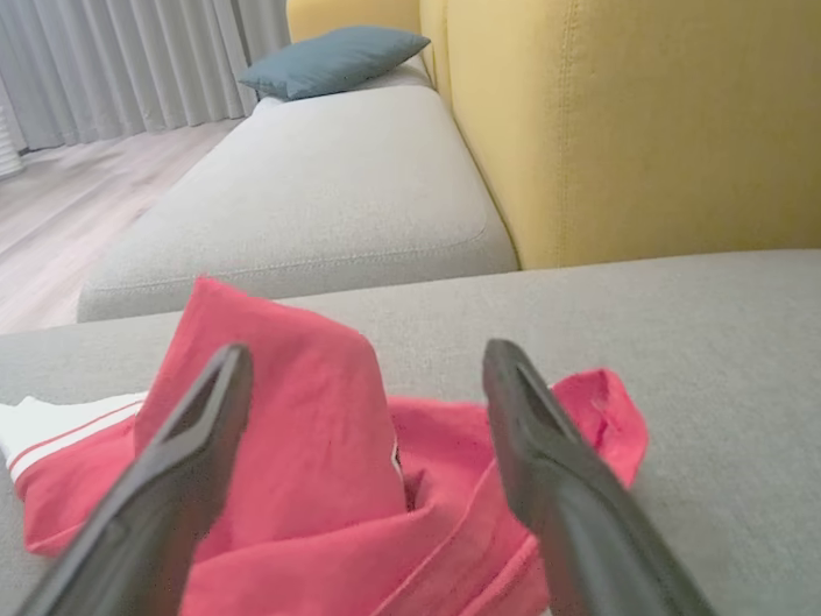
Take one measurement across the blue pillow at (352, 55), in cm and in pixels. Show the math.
Real size ≈ 53.3 cm
Edge pixels: (253, 88), (417, 35)
Size in the image = sqrt((417 - 253)^2 + (88 - 35)^2) = 172 px
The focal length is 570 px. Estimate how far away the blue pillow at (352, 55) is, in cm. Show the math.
Depth = focal length * real size / size in the image = 570 * 53.3 / 172 = 176.6 cm
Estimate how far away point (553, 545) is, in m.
0.076
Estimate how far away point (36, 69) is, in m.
3.682
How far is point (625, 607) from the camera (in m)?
0.060
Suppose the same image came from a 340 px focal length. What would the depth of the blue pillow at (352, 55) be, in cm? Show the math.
Depth = focal length * real size / size in the image = 340 * 53.3 / 172 = 105.4 cm
